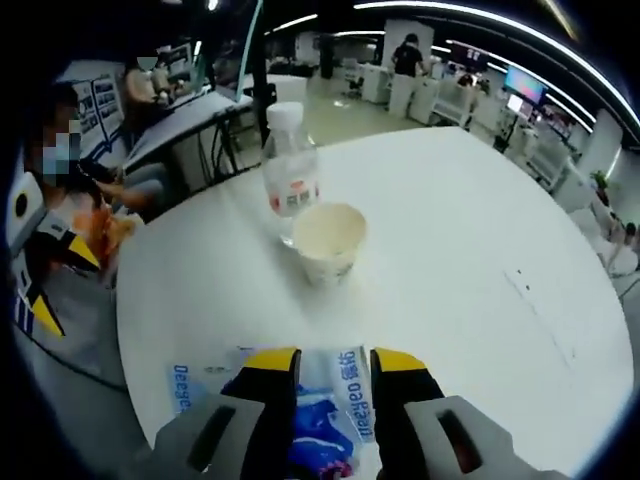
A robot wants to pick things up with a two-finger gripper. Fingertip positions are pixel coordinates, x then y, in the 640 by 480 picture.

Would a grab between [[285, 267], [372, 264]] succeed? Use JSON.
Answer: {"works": true}

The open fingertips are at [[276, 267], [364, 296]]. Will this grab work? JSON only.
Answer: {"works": false, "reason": "slips"}

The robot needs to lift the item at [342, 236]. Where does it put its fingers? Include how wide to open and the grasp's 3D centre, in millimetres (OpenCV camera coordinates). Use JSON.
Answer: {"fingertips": [[286, 258], [371, 245]], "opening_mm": 90, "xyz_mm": [1, 2, 217]}

